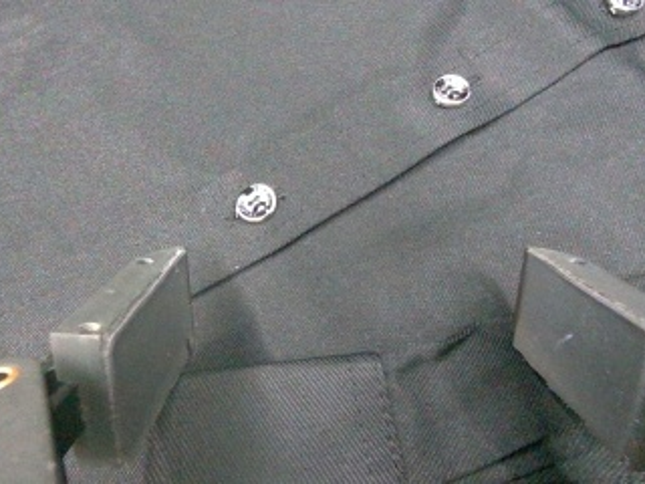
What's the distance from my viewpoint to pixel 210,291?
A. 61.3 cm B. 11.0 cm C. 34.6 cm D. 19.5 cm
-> B
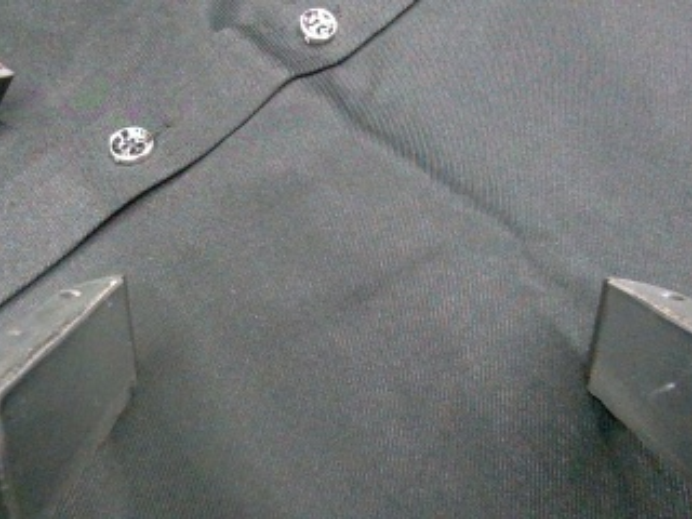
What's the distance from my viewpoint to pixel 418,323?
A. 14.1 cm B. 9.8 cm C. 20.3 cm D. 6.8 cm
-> B
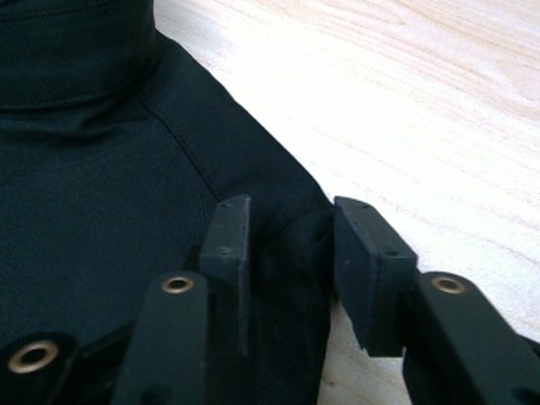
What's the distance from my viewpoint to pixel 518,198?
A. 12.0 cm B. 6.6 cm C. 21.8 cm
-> A
